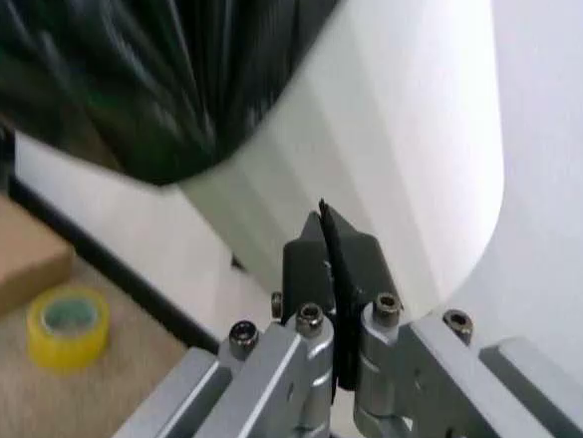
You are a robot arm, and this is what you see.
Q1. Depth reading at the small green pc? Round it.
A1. Not in frame.

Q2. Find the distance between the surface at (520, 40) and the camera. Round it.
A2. About 39 cm.

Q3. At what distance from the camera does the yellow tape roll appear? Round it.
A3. About 57 cm.

